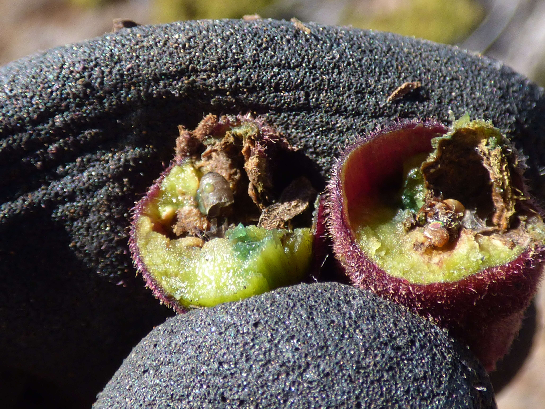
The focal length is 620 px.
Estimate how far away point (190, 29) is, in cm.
4.4
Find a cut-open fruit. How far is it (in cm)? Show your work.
Position in the image: (225, 216)
Opposite edges: (166, 303), (279, 136)
Size in pixels = √((279 − 166)² + (303 − 136)²) = 202 px
Real size ≈ 1.4 cm
Distance from the camera = focal length × real size ÷ size in pixels = 620 × 1.4 ÷ 202 = 4.3 cm
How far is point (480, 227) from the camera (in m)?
0.039
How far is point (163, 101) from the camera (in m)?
0.044
